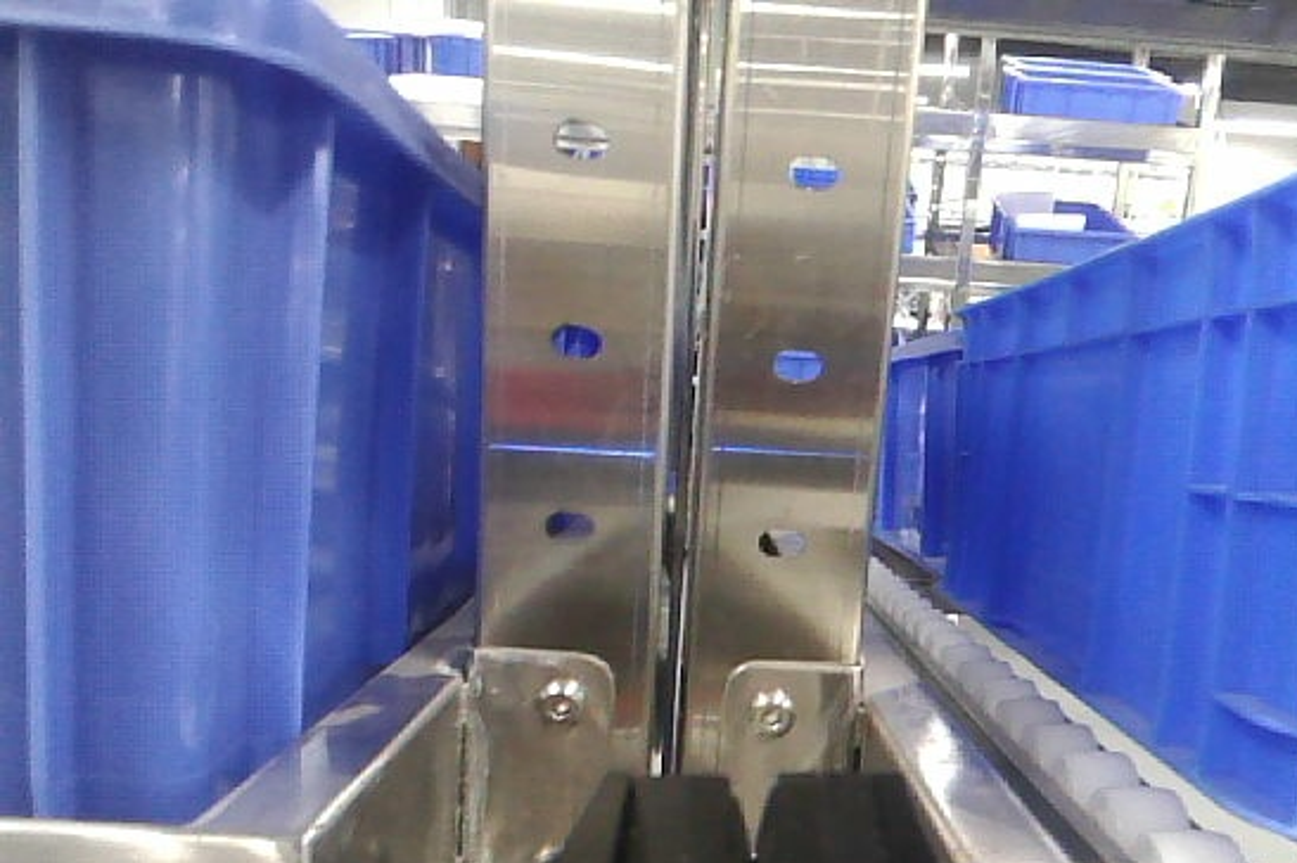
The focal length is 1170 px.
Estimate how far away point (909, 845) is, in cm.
9.4
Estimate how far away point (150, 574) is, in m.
0.228
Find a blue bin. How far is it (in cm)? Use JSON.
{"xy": [1236, 444], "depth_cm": 28.9}
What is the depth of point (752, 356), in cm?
29.6
